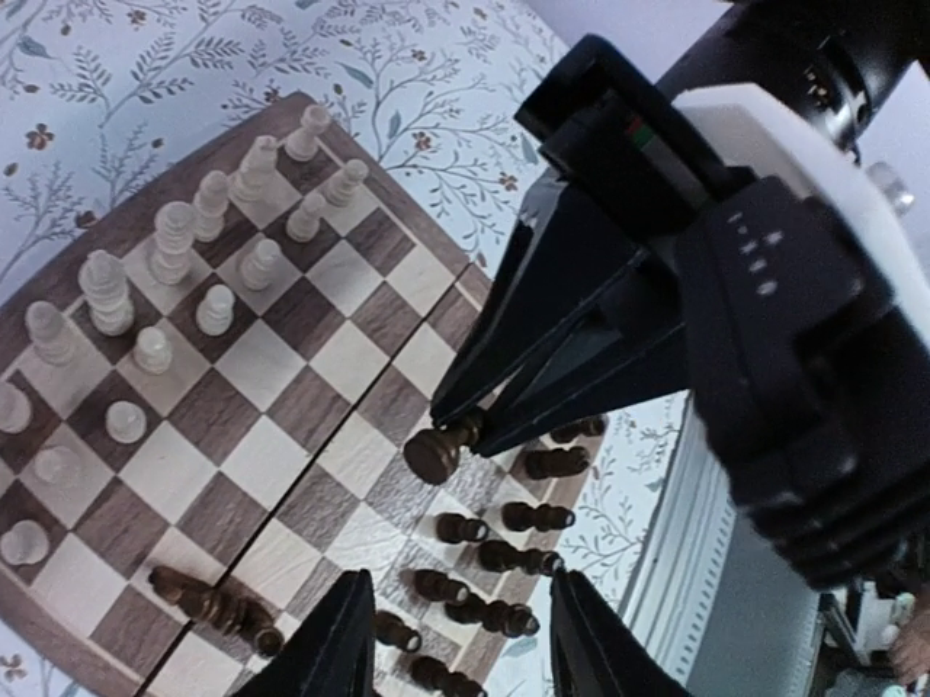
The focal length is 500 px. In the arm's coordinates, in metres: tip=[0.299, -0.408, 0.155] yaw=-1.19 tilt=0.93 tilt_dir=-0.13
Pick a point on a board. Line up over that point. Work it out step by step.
Board: pixel (266, 482)
Going straight down, the gripper lands at: (304, 541)
Gap right in the picture ≈ -0.017 m
Gap up in the picture ≈ 0.024 m
Picture right, in the arm's axes = (cos(yaw), sin(yaw)) = (cos(-1.19), sin(-1.19)) = (0.372, -0.928)
Picture up, in the arm's axes = (-sin(yaw), cos(yaw)) = (0.928, 0.372)
Move = gap right · picture right + gap up · picture up = -0.017 · (0.372, -0.928) + 0.024 · (0.928, 0.372) = (0.016, 0.025) m
Goal = tip + move = (0.299, -0.408) + (0.016, 0.025) = (0.315, -0.383) m
Distance to move = √(0.016² + 0.025²) = 0.030 m
Already lined up (within 0.02 m)? 0.030 ≥ 0.02, so no
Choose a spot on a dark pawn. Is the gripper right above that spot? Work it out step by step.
Dark pawn: pixel (518, 514)
Going straight down, the gripper lands at: (304, 541)
Gap right in the picture ≈ 0.109 m
Gap up in the picture ≈ 0.012 m
Picture right, in the arm's axes = (cos(yaw), sin(yaw)) = (cos(-1.19), sin(-1.19)) = (0.372, -0.928)
Picture up, in the arm's axes = (-sin(yaw), cos(yaw)) = (0.928, 0.372)
Move = gap right · picture right + gap up · picture up = 0.109 · (0.372, -0.928) + 0.012 · (0.928, 0.372) = (0.052, -0.097) m
Goal = tip + move = (0.299, -0.408) + (0.052, -0.097) = (0.351, -0.505) m
Distance to move = √(0.052² + (-0.097)²) = 0.110 m
Lined up (within 0.02 m)? 0.110 ≥ 0.02, so no
